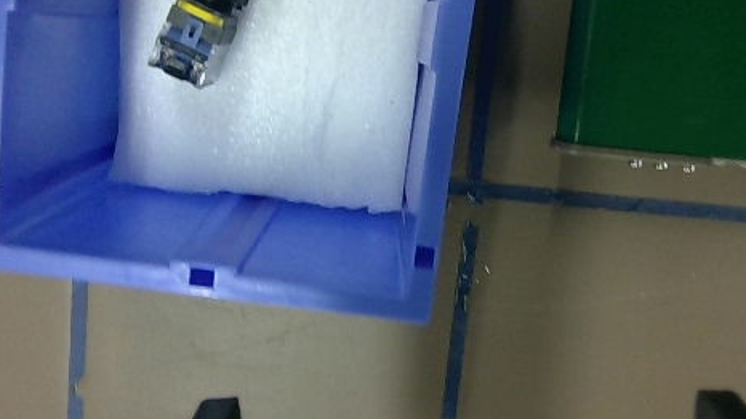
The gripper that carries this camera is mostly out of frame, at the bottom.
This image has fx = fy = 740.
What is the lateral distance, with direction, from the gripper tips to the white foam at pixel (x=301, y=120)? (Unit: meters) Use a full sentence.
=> Measured sideways from the fingers, the position of the white foam at pixel (x=301, y=120) is 0.073 m to the left.
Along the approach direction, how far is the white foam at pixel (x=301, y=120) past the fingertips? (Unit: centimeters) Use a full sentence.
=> The white foam at pixel (x=301, y=120) lies ahead of the gripper tips, along the gripper axis, by 26.7 cm.
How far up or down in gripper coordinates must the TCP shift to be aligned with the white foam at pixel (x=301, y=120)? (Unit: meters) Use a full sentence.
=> The up/down move of the end effector in its own frame that lines it up with the white foam at pixel (x=301, y=120) is 0.042 m up.
